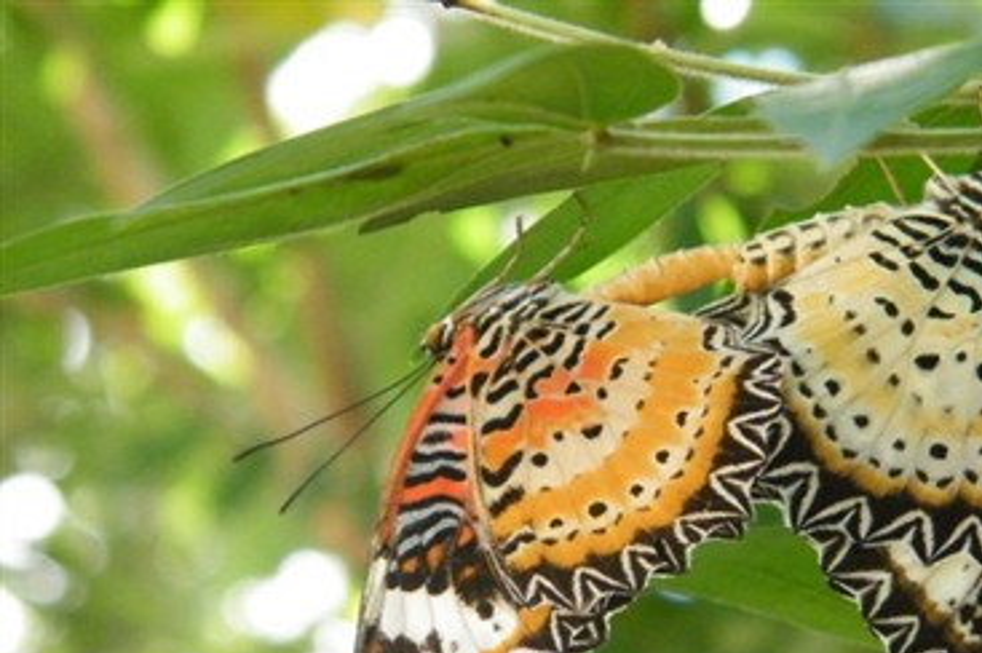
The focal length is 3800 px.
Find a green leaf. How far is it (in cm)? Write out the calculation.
Location: (592, 226)
Edge pixels: (458, 293), (715, 167)
Size in pixels = √((715 − 458)² + (293 − 167)²) = 286 px
True size ≈ 2.5 cm
Depth = focal length × true size ÷ size in pixels = 3800 × 2.5 ÷ 286 = 33.2 cm
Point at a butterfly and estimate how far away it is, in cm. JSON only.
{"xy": [932, 426], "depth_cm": 32.9}
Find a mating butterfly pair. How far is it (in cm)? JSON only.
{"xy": [721, 424], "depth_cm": 32.4}
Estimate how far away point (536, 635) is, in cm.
34.3
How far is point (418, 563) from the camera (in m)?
0.352
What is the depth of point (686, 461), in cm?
33.0
